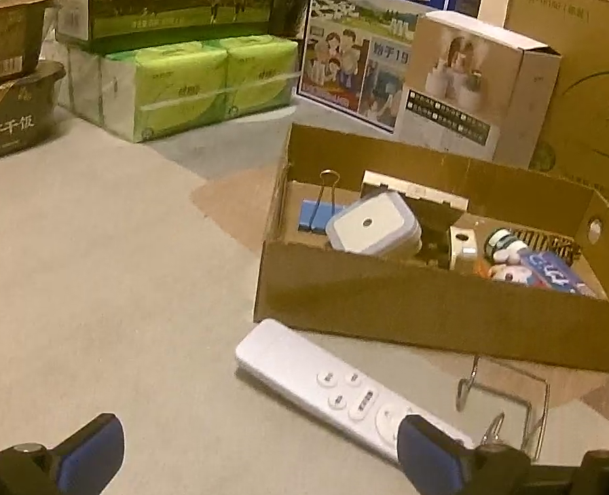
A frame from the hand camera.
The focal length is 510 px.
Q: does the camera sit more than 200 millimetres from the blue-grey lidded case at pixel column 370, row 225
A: Yes.
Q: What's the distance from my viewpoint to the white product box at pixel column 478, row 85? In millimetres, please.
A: 490 millimetres.
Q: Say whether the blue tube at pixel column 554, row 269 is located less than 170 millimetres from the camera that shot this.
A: No.
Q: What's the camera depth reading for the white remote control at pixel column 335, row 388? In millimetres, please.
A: 273 millimetres.
